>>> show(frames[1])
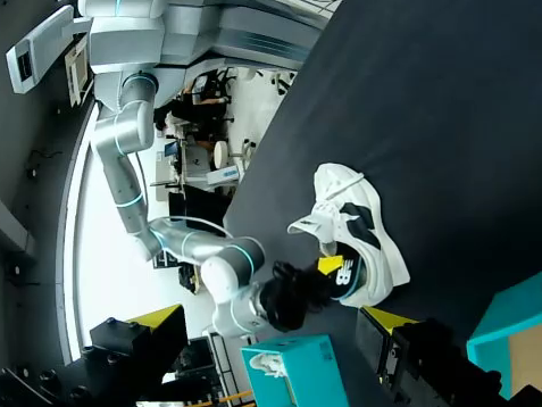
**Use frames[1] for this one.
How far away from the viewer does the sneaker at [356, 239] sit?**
approx. 35.2 centimeters

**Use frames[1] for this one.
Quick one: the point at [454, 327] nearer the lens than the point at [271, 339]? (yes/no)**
yes

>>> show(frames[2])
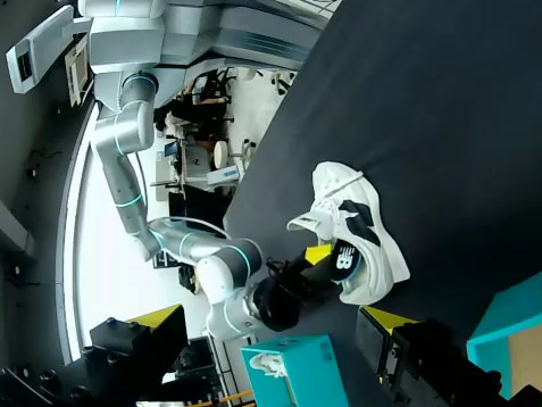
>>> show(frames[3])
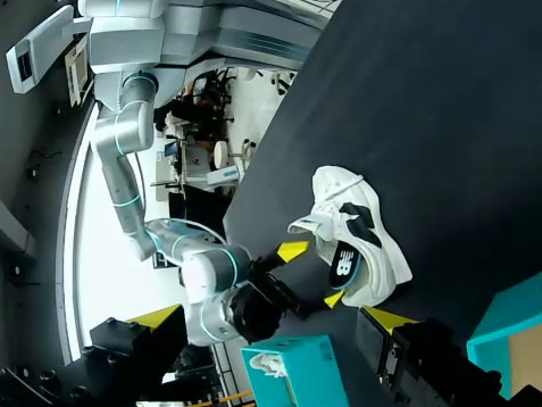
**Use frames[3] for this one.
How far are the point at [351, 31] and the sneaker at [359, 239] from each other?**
approx. 44.8 centimeters

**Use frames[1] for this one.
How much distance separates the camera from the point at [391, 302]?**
approx. 37.1 centimeters

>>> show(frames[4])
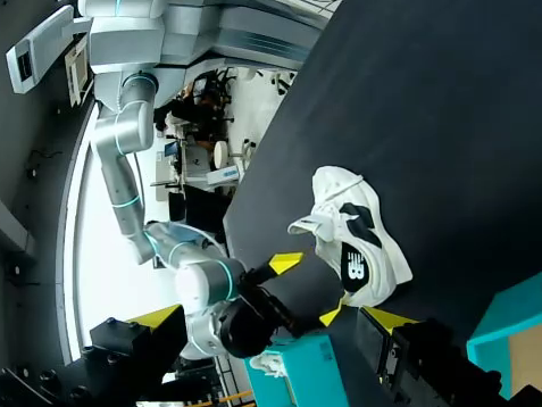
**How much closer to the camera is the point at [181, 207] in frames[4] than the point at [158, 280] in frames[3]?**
90.2 centimeters

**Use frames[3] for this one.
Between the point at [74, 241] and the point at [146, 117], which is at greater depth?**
the point at [74, 241]

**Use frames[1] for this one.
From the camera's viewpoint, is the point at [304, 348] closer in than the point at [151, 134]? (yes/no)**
yes

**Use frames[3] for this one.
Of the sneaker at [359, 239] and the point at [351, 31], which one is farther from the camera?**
the point at [351, 31]

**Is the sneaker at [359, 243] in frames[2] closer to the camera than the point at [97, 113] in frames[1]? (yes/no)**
yes

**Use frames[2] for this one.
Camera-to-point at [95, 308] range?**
approx. 240.6 centimeters

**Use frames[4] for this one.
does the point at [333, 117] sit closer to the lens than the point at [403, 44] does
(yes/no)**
no

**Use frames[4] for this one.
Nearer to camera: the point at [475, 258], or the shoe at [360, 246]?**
the point at [475, 258]

